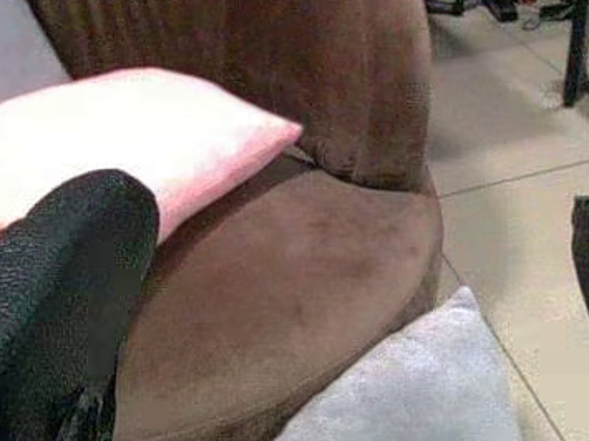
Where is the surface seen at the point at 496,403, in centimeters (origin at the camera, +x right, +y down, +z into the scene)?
(19.1, 17.1, 65.8)

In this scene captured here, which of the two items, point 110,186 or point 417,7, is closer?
point 110,186

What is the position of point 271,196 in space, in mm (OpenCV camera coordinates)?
(-27, -29, 800)

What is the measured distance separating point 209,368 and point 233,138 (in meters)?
0.258

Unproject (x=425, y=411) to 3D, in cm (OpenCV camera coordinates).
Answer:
(11.5, 16.8, 61.7)

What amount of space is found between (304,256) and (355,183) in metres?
0.146

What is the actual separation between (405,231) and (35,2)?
0.589 metres

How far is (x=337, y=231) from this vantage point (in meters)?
0.756

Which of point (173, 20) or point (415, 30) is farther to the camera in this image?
point (173, 20)

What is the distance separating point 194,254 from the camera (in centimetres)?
72.3

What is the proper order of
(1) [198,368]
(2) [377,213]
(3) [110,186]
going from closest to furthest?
(3) [110,186] < (1) [198,368] < (2) [377,213]

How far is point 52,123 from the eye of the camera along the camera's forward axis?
72.3cm

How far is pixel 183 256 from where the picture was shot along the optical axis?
721 millimetres

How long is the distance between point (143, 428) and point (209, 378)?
68 mm

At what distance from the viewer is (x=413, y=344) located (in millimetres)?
652

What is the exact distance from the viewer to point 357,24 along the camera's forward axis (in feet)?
2.391

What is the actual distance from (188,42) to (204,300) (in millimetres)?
416

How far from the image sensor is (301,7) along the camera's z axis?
0.791 m

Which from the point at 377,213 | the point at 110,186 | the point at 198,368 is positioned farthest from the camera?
the point at 377,213

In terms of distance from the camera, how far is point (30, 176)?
0.656 m

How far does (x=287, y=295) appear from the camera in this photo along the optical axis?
0.679 m

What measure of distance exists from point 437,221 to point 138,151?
35.6 cm

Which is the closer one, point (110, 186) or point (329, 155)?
point (110, 186)
